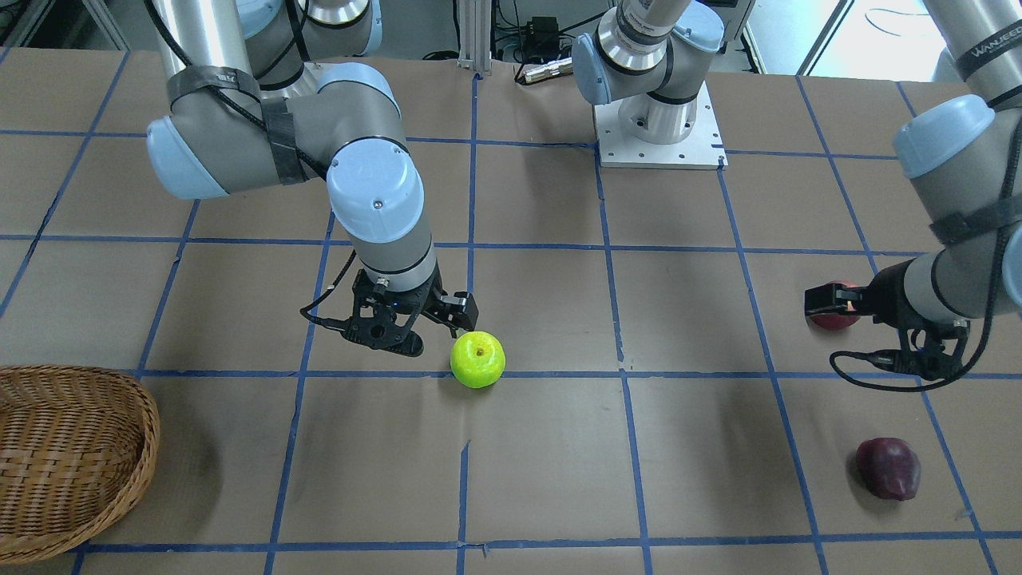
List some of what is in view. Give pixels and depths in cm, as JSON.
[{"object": "rear aluminium frame post", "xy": [474, 54], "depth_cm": 116.0}]
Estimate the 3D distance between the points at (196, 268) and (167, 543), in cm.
42.5
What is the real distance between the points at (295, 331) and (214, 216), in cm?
28.8
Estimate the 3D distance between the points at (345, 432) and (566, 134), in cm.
69.1
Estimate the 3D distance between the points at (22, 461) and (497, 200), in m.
0.791
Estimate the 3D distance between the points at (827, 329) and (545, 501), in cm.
54.2
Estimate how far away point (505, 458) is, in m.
0.794
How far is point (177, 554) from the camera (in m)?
0.713
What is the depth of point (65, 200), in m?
0.983
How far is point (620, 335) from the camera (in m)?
0.900
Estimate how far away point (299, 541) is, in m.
0.726
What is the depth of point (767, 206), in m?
1.044
